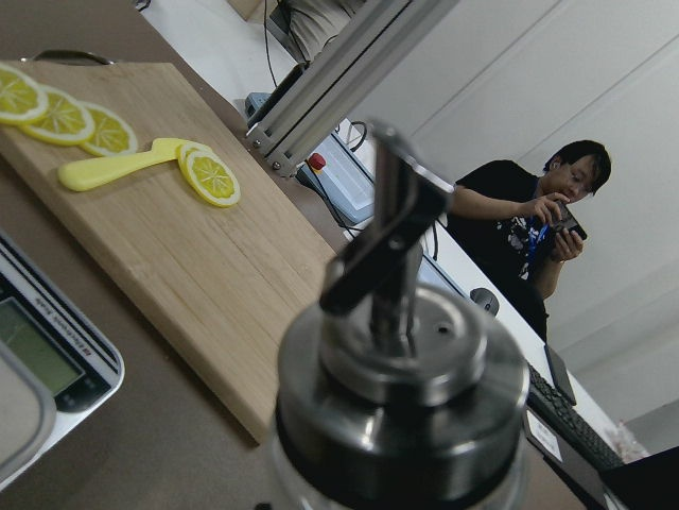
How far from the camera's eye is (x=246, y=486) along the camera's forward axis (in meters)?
0.309

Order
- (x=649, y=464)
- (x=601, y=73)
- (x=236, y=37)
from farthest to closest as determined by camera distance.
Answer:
(x=601, y=73)
(x=236, y=37)
(x=649, y=464)

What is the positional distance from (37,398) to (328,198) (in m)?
0.630

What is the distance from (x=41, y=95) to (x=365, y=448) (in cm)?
33.6

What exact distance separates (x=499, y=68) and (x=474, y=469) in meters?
2.294

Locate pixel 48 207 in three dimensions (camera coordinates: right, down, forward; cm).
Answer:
(-19.4, -3.0, 32.4)

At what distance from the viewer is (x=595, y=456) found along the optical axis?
990 millimetres

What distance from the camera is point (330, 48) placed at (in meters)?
0.500

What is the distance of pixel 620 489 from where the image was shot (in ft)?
2.214

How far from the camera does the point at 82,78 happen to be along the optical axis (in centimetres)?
40.2

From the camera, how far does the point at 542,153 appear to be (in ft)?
7.392

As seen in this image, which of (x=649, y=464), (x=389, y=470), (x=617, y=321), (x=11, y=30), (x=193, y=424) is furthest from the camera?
(x=617, y=321)

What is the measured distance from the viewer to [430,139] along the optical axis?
2.373m

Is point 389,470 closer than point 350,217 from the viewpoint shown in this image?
Yes

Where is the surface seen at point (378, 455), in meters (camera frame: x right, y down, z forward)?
(0.012, 0.063, 0.153)

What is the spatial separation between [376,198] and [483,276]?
1170mm

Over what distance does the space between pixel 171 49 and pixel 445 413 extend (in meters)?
0.556

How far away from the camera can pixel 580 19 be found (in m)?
2.016

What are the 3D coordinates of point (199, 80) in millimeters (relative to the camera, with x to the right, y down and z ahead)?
(-163, -201, 569)

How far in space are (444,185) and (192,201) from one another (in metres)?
0.315

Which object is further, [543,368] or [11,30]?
[543,368]

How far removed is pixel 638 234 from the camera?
2254mm

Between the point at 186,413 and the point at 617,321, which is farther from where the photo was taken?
the point at 617,321
